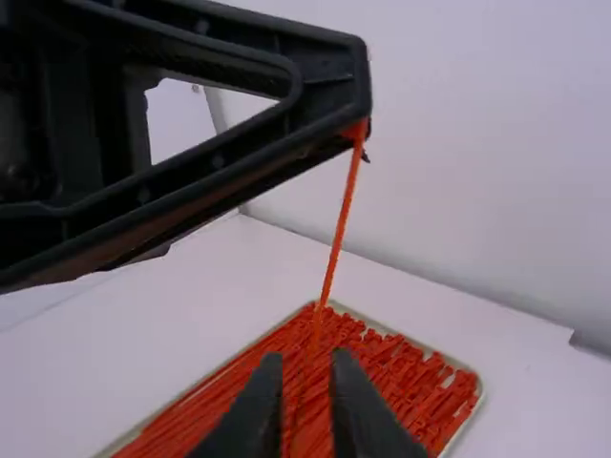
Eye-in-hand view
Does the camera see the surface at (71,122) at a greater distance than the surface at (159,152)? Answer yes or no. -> No
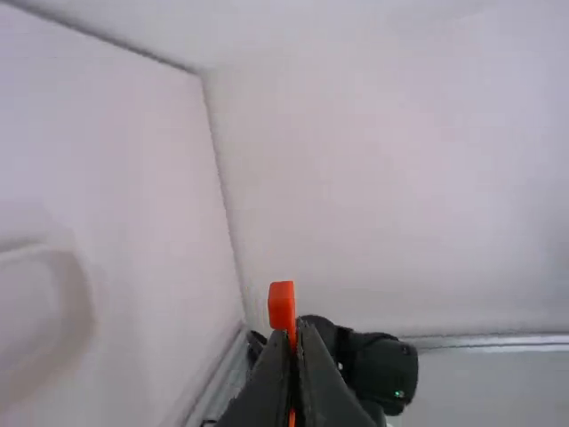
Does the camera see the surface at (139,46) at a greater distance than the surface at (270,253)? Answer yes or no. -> No
